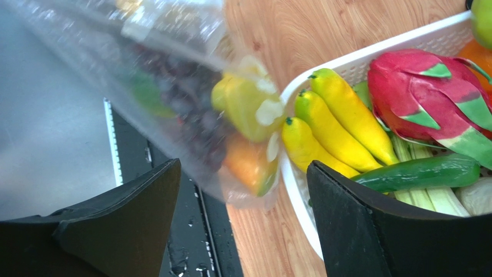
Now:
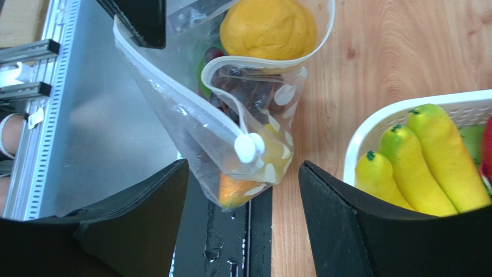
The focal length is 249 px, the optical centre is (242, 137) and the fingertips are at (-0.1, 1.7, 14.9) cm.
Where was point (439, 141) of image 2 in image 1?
[338, 96]
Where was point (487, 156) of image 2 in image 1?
[375, 101]
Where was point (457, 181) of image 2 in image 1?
[361, 126]
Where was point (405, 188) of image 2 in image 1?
[326, 144]
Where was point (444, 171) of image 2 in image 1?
[350, 121]
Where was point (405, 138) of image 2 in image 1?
[311, 99]
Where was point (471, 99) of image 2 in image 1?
[352, 60]
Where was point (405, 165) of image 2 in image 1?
[319, 123]
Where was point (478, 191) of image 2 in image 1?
[377, 131]
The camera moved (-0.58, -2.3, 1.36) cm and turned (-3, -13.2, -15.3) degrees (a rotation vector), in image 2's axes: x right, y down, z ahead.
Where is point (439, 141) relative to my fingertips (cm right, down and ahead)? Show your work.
Match in image 1: (338, 96)
Lens distortion: small
Without the rotation = (338, 96) rotated by (3, 13.2, 15.3) degrees = (423, 115)
Parallax in y = 115 - 141 = -26 px
Pixels from centre = 115 - 137 = -22 px
Depth = (focal length * move down - pixels from centre * move ahead) / parallax = (249 * (-2.3) - (-22) * 1.36) / (-26) = (-572.7 - (-29.92)) / (-26) = -542.78 / (-26) = 20.9 cm
Right of the camera ~ 16.8 cm
Down from the camera ~ 0.3 cm
From the fingertips = (right, down, depth) - fingertips = (16.8, 0.3, 20.9) - (-0.1, 1.7, 14.9) = (16.9, -1.4, 6.0) cm
Between the fingers? no
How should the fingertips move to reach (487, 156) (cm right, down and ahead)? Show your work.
Match in image 1: (375, 101)
Lens distortion: small
Without the rotation = (375, 101) rotated by (3, 13.2, 15.3) degrees = (469, 132)
Parallax in y = 132 - 156 = -24 px
Pixels from centre = 132 - 137 = -5 px
Depth = (focal length * move down - pixels from centre * move ahead) / parallax = (249 * (-2.3) - (-5) * 1.36) / (-24) = (-572.7 - (-6.8)) / (-24) = -565.9 / (-24) = 23.6 cm
Right of the camera ~ 23.5 cm
Down from the camera ~ 1.8 cm
From the fingertips = (right, down, depth) - fingertips = (23.5, 1.8, 23.6) - (-0.1, 1.7, 14.9) = (23.6, 0.1, 8.7) cm
Between the fingers? no
